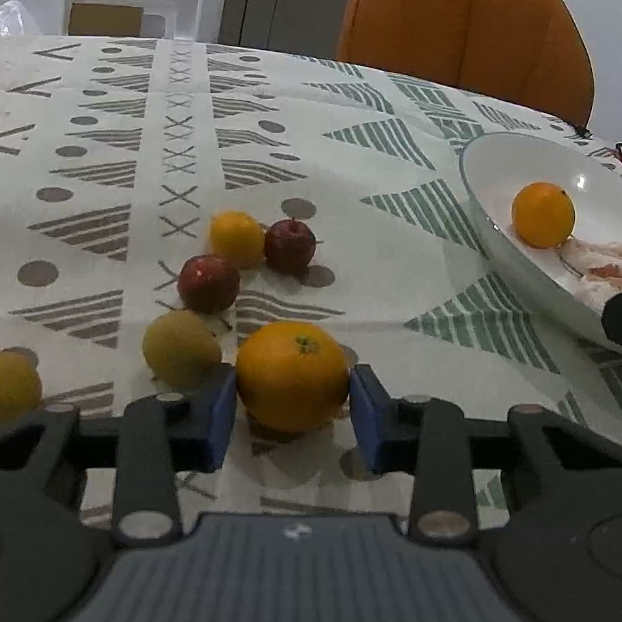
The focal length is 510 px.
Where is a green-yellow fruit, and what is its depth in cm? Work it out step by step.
Position in the image: (181, 349)
Opposite edges: (154, 374), (204, 324)
Size in the image = √((204 − 154)² + (374 − 324)²) = 71 px
Actual size ≈ 2.5 cm
Distance = focal length × actual size ÷ size in the image = 510 × 2.5 ÷ 71 = 18.0 cm
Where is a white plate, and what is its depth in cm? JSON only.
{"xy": [499, 164], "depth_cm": 31.6}
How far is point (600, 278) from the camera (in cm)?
26.8
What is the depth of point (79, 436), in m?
0.088
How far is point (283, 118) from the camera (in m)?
0.352
